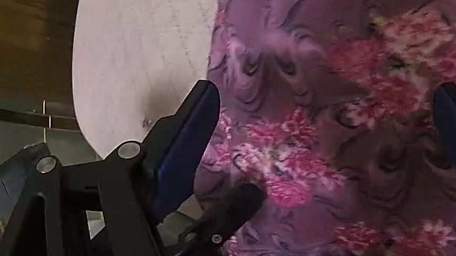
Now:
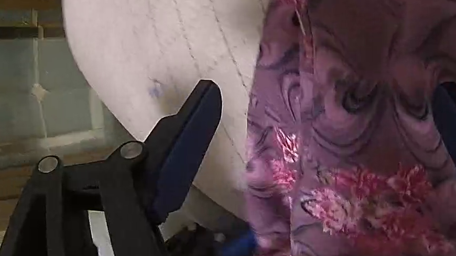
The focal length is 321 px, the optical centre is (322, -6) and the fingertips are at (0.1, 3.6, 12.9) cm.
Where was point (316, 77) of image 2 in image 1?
[231, 59]
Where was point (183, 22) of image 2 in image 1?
[166, 64]
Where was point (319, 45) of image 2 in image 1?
[230, 37]
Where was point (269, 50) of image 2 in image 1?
[214, 57]
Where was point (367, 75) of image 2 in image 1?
[254, 46]
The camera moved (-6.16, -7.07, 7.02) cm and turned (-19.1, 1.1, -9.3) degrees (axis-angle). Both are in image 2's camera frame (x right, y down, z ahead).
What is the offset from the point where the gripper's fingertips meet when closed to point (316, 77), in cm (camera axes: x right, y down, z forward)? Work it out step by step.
Same point in image 1: (231, 59)
Lens distortion: small
With the camera's turn undone = (231, 59) rotated by (19.1, -1.1, 9.3) degrees = (224, -65)
Disparity in y = -65 − 77 = -142 px
Pixels from centre = -65 − (-6) = -59 px
Depth = (focal length × move down − pixels from centre × move ahead) / disparity = (321 × (-7.07) − (-59) × 7.02) / (-142) = (-2269.47 − (-414.18)) / (-142) = -1855.29 / (-142) = 13.1 cm
Right of the camera = (x − centre x) × depth / focal length = (316 − 322) × 13.1 / 321 = -0.2 cm
Down from the camera = (y − centre y) × depth / focal length = (77 − (-6)) × 13.1 / 321 = 3.4 cm
From the fingertips = (right, down, depth) − fingertips = (-0.2, 3.4, 13.1) − (0.1, 3.6, 12.9) = (-0.3, -0.2, 0.2) cm
Is that point where the fingertips would close? yes
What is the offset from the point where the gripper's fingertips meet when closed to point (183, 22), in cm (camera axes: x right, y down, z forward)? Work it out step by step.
Same point in image 1: (166, 64)
Lens distortion: large, but it has little effect on this depth
With the camera's turn undone = (166, 64) rotated by (19.1, -1.1, 9.3) degrees = (158, -70)
Disparity in y = -70 − 22 = -92 px
Pixels from centre = -70 − (-6) = -64 px
Depth = (focal length × move down − pixels from centre × move ahead) / disparity = (321 × (-7.07) − (-64) × 7.02) / (-92) = (-2269.47 − (-449.28)) / (-92) = -1820.19 / (-92) = 19.8 cm
Right of the camera ≈ -9.2 cm
Down from the camera ≈ 1.9 cm
From the fingertips = (right, down, depth) − fingertips = (-9.2, 1.9, 19.8) − (0.1, 3.6, 12.9) = (-9.3, -1.7, 6.9) cm
Is that point where the fingertips would close? no
